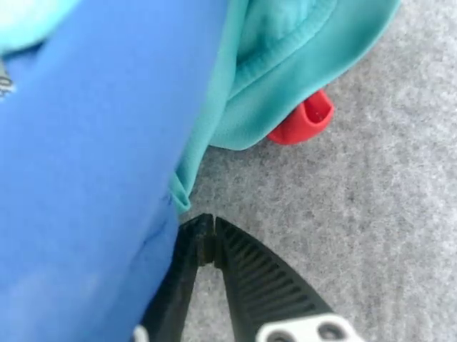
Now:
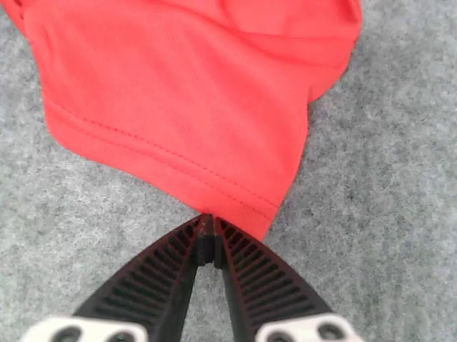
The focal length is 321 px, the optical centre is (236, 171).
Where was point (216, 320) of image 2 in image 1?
[217, 323]
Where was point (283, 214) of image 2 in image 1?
[284, 216]
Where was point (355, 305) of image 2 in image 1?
[357, 306]
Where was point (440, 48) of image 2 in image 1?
[440, 49]
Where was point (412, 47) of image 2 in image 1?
[412, 47]
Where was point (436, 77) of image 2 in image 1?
[436, 77]
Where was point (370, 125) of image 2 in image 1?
[371, 126]
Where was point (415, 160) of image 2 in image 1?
[415, 161]
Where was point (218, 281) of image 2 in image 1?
[219, 283]
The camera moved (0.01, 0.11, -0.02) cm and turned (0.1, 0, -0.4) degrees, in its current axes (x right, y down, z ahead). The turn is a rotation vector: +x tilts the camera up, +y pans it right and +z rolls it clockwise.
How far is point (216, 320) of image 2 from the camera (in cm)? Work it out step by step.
In image 1: (217, 323)
Lens distortion: small
Without the rotation = (217, 323) rotated by (-0.1, 0, 0.4) degrees = (216, 324)
Disparity in y = 324 - 320 = 4 px, too small to triangulate
Depth by eye ≈ 13.1 cm
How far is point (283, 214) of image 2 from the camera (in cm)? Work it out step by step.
In image 1: (284, 216)
Lens distortion: small
Without the rotation = (284, 216) rotated by (-0.1, 0, 0.4) degrees = (284, 217)
Disparity in y = 217 - 214 = 3 px, too small to triangulate
Depth by eye ≈ 13.8 cm
